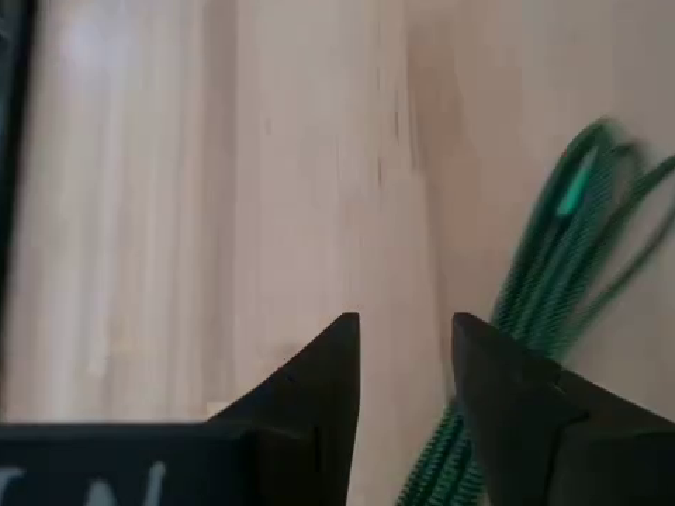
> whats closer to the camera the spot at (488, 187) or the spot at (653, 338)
The spot at (653, 338)
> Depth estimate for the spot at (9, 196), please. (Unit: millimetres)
Approx. 426 mm
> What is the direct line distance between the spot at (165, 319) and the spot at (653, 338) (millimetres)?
Approx. 247 mm
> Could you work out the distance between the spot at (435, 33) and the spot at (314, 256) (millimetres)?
Approx. 116 mm
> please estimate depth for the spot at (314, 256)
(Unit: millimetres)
Approx. 220 mm
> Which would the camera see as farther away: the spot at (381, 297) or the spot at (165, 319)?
The spot at (165, 319)
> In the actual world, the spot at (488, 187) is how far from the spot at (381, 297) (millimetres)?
Approx. 63 mm
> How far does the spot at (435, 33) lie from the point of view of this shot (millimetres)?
Approx. 203 mm
